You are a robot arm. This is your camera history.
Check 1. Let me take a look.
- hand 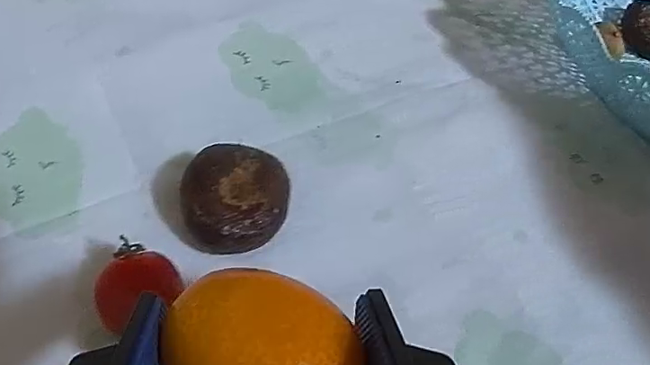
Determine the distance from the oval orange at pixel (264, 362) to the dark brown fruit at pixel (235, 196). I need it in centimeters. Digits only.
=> 9.7
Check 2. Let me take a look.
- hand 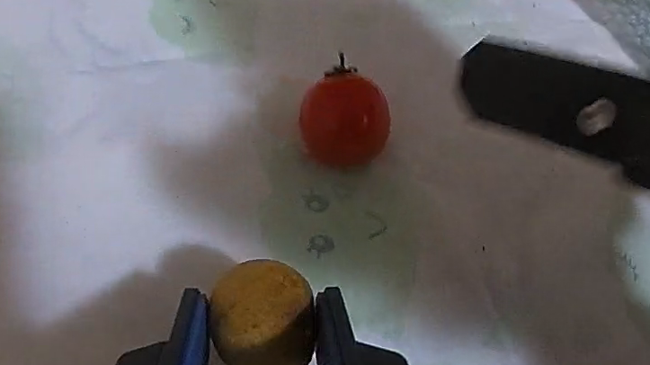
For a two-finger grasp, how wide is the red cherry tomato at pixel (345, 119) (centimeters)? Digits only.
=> 2.9
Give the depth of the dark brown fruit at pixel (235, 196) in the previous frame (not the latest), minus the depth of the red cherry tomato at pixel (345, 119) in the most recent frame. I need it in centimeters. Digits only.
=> 2.9
